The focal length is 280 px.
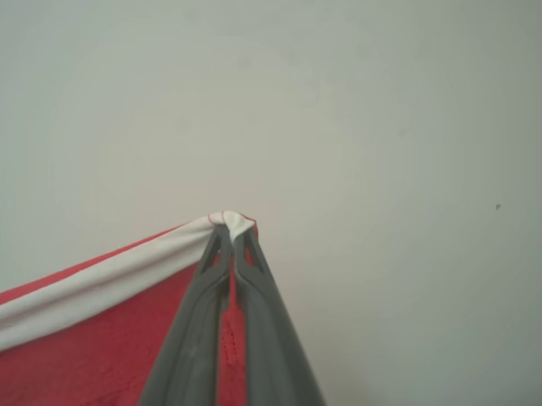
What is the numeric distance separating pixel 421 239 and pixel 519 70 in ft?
0.708

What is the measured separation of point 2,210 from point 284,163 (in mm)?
429

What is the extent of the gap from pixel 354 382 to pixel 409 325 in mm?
111

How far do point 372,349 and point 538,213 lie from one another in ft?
0.855

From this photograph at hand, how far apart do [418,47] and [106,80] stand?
1.237 ft

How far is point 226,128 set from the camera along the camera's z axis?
1.180 feet

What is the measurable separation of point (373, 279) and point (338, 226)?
0.084 metres

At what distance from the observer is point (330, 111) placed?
0.349 metres

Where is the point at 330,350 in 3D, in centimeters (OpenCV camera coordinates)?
(8.2, 20.4, 37.5)

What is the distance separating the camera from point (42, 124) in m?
0.353

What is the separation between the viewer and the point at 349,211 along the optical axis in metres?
0.358

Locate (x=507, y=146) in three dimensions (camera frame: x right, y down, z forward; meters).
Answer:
(0.272, -0.065, 0.342)

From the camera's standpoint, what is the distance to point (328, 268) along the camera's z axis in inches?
14.41

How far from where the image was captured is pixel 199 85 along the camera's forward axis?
35.1cm

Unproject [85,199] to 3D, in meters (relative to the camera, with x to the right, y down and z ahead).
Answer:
(-0.267, -0.006, 0.372)

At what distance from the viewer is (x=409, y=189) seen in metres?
0.352

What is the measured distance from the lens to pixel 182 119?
35.8cm

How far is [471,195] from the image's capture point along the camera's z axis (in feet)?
1.146
